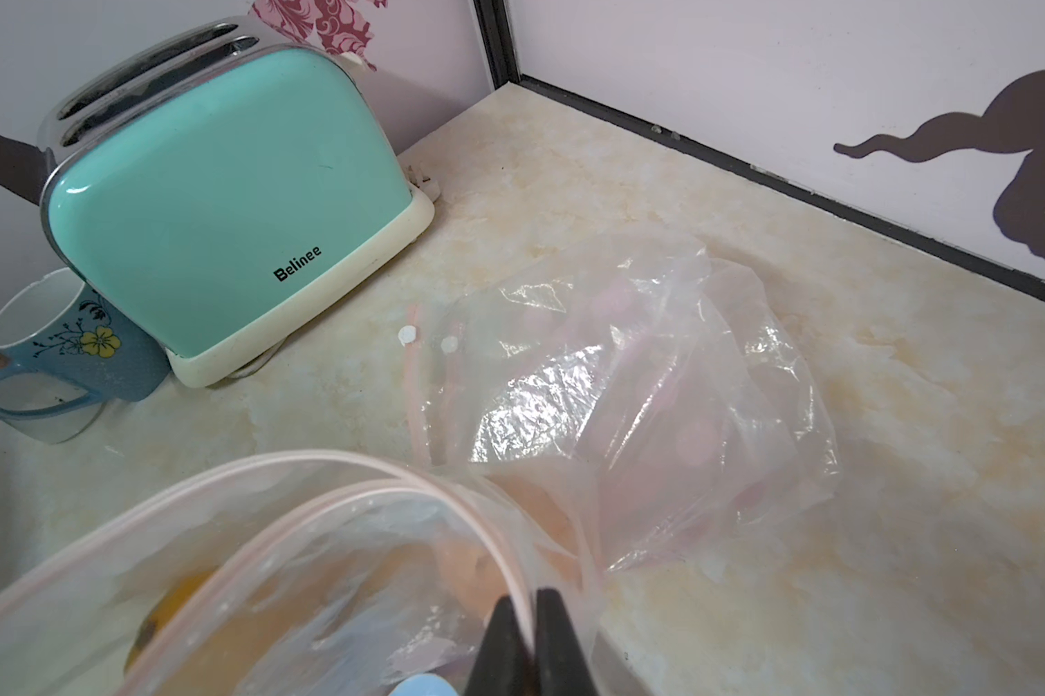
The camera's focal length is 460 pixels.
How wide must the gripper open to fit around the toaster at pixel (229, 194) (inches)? About 9.4 inches.
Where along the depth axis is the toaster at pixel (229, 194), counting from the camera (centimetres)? About 35.3 centimetres.
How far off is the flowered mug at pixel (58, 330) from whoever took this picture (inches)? About 14.4 inches.
